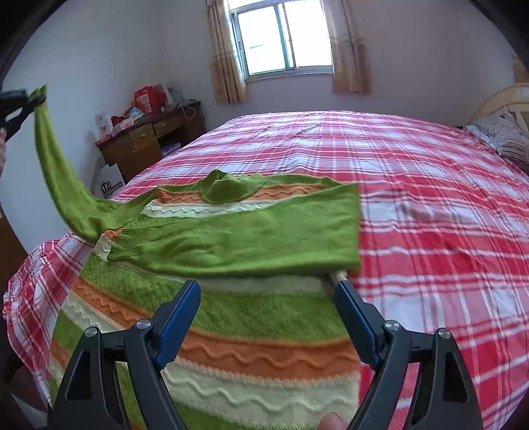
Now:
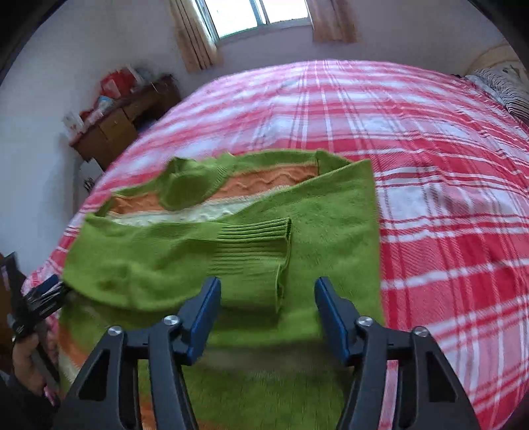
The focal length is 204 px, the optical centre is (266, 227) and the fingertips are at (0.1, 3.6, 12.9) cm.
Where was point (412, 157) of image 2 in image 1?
[391, 186]
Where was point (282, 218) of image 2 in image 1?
[297, 210]
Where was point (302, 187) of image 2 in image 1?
[311, 195]
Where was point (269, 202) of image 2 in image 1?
[288, 203]
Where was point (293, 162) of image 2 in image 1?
[307, 183]
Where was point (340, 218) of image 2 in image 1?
[335, 212]
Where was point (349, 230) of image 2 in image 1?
[340, 218]
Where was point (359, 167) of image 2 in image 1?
[351, 186]
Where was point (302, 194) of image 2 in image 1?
[311, 199]
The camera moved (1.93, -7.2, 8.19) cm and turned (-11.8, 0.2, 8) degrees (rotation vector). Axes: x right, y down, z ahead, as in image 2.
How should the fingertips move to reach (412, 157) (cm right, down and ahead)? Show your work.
Match in image 1: (391, 186)
Lens distortion: too large to triangulate
Depth ~ 18.8 cm
Right of the camera ~ 17.6 cm
Down from the camera ~ -8.5 cm
Offset = (right, down, depth) - fingertips = (17.6, -8.5, 18.8) - (0.1, 3.6, 12.9) = (17.5, -12.1, 5.9) cm
Would the fingertips close on that exact spot? no
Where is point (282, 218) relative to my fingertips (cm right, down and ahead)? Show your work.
Match in image 1: (297, 210)
Lens distortion: small
Corrected for the turn = (297, 210) rotated by (11.8, -0.2, -8) degrees = (292, 162)
Disparity in y = 162 - 218 = -56 px
Pixels from centre = 162 - 227 = -65 px
Depth = (focal length * move down - pixels from centre * move ahead) / disparity = (204 * (-7.2) - (-65) * 8.19) / (-56) = (-1468.8 - (-532.35)) / (-56) = -936.45 / (-56) = 16.7 cm
Right of the camera = (x - centre x) * depth / focal length = (282 - 266) * 16.7 / 204 = 1.3 cm
Down from the camera = (y - centre y) * depth / focal length = (218 - 227) * 16.7 / 204 = -0.7 cm
Offset = (right, down, depth) - fingertips = (1.3, -0.7, 16.7) - (0.1, 3.6, 12.9) = (1.2, -4.3, 3.8) cm
Would the fingertips close on that exact spot? no
